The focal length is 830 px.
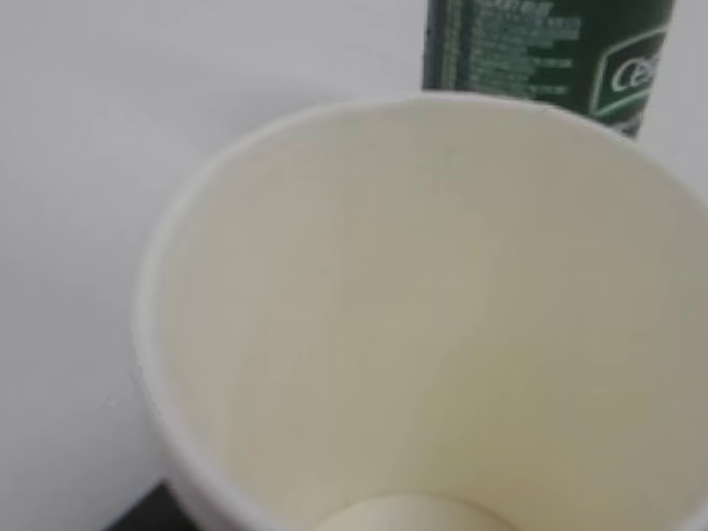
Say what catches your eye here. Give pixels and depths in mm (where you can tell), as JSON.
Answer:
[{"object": "paper cup", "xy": [458, 414], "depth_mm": 141}, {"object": "Yibao mineral water", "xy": [559, 14]}]

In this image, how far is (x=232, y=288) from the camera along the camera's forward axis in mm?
104

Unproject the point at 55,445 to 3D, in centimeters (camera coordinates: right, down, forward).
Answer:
(-6.0, 3.7, 17.8)

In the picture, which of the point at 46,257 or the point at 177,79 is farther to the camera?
the point at 177,79

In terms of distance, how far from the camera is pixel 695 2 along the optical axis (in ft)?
1.289

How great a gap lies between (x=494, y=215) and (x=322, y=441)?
49 millimetres

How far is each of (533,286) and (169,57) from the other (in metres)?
0.244

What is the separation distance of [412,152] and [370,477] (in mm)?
66

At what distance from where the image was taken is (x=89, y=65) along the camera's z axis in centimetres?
31.9

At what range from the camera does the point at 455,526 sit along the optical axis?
0.151 metres

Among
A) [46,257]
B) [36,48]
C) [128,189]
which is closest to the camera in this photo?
[46,257]

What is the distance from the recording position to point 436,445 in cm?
14.7

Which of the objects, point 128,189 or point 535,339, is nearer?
point 535,339

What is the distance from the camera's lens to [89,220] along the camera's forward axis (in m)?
0.241

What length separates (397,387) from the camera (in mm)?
138

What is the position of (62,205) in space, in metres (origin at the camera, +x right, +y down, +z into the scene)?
(-0.082, -0.017, 0.247)

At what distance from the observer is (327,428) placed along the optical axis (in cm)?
13.7

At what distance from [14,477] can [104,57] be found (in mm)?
197
